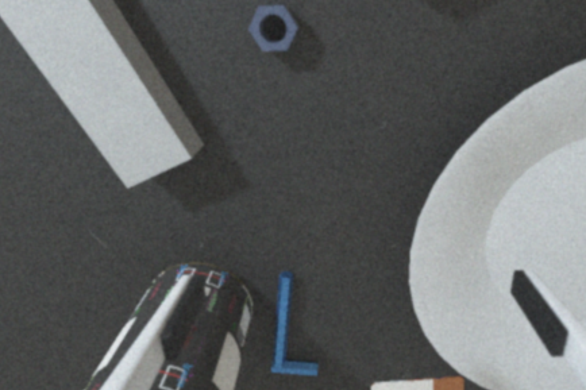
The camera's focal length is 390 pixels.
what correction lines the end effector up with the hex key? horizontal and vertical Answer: 3.2 cm to the left, 9.4 cm down
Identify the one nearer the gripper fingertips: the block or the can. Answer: the can
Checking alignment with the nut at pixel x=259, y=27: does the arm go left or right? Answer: left
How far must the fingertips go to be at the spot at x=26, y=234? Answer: approximately 18.1 cm
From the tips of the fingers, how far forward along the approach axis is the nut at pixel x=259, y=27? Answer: approximately 7.7 cm
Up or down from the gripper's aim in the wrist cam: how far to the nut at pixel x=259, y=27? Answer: 5.7 cm up
